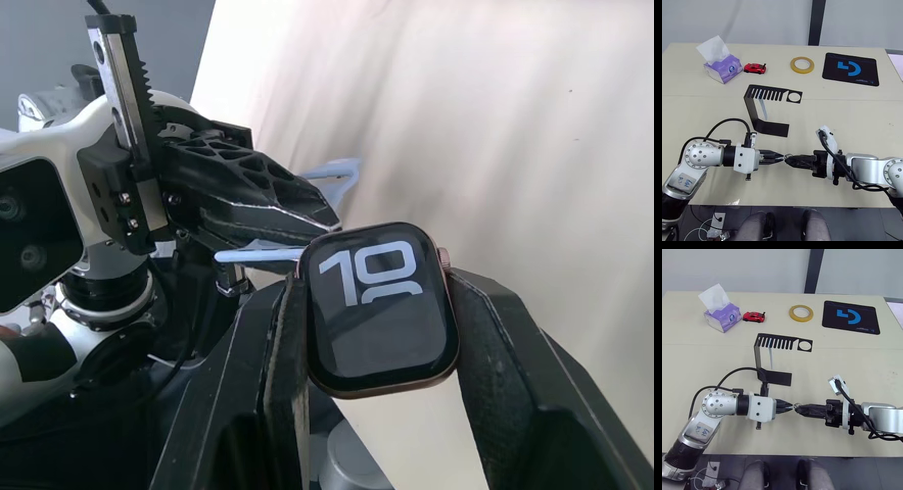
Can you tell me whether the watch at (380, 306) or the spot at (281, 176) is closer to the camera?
It's the watch at (380, 306).
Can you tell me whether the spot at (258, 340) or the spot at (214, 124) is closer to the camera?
It's the spot at (258, 340).
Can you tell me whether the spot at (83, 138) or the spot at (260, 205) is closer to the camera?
It's the spot at (260, 205).
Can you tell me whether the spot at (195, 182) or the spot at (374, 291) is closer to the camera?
It's the spot at (374, 291).
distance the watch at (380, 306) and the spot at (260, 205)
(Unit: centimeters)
They're about 4.7 centimeters apart.
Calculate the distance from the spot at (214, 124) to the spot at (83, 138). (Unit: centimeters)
About 5.1 centimeters.
